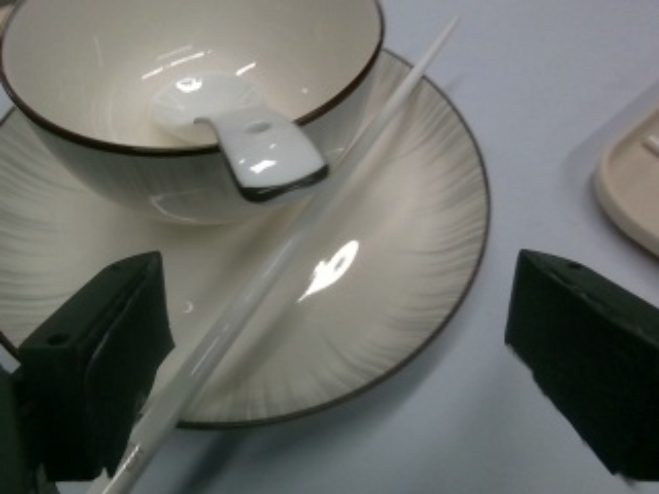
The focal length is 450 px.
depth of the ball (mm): not visible
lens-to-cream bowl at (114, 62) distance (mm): 156
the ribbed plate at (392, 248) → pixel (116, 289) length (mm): 115
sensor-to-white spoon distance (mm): 90
